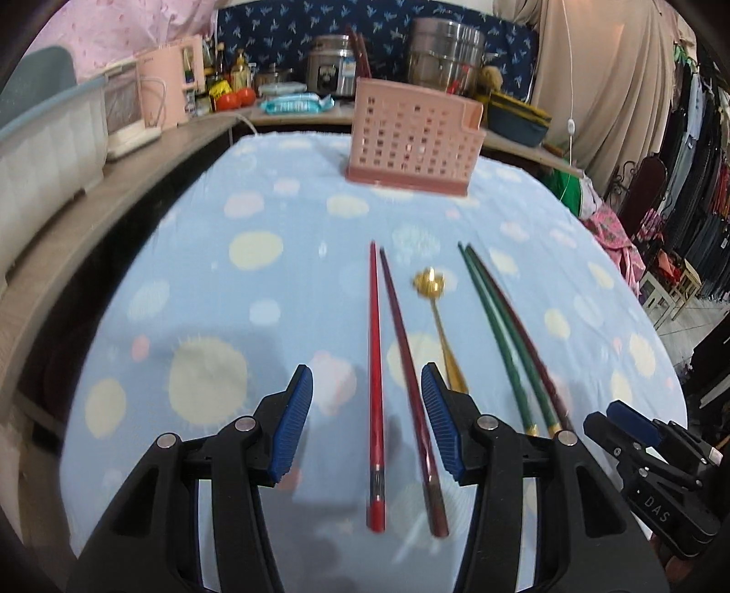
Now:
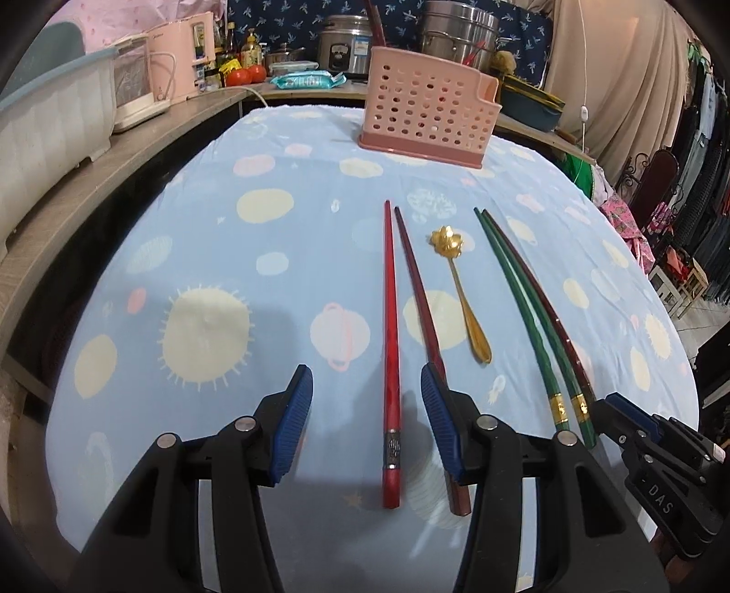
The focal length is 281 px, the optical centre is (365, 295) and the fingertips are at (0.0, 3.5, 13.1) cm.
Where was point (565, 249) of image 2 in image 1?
[548, 277]
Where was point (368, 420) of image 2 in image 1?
[356, 459]
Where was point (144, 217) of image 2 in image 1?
[141, 258]
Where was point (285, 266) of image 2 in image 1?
[277, 315]
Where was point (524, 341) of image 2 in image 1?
[502, 378]
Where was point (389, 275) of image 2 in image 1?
[374, 320]
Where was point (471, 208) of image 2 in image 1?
[455, 243]
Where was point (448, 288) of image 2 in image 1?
[429, 332]
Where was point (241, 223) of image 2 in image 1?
[234, 269]
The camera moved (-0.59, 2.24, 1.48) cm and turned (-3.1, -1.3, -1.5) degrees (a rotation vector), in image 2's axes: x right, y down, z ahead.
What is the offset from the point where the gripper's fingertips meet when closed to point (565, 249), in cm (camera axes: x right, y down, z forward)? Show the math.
Same point in image 1: (548, 277)
Lens distortion: too large to triangulate
Depth by eye ≈ 25.3 cm
Right of the camera ≈ 22.3 cm
Down from the camera ≈ -5.2 cm
From the fingertips = (right, down, depth) - fingertips = (22.3, -5.2, 25.3) - (0.0, 3.5, 13.1) = (22.3, -8.7, 12.2) cm
Between the fingers? no
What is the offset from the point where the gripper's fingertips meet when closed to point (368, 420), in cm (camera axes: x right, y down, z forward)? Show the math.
Same point in image 1: (356, 459)
Lens distortion: too large to triangulate
Depth by eye ≈ 13.0 cm
Right of the camera ≈ 0.2 cm
Down from the camera ≈ 6.2 cm
From the fingertips = (right, down, depth) - fingertips = (0.2, 6.2, 13.0) - (0.0, 3.5, 13.1) = (0.2, 2.7, -0.1) cm
Between the fingers? no
